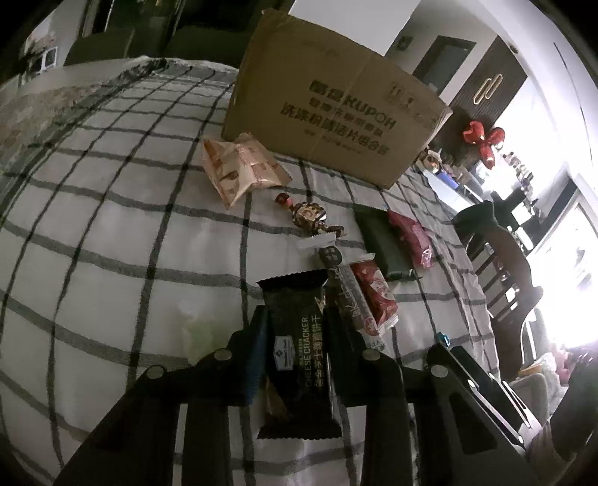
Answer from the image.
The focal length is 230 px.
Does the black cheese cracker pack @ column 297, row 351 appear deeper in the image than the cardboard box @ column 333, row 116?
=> No.
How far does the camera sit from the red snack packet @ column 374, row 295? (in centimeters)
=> 15.2 cm or so.
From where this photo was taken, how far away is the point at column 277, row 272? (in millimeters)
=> It's about 152 mm away.
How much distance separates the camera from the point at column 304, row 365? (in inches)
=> Close to 3.9 in.
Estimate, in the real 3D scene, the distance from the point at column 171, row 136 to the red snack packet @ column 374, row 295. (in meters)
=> My estimate is 0.243 m.
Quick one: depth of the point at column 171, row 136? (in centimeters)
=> The camera is 19.3 cm from the point at column 171, row 136.
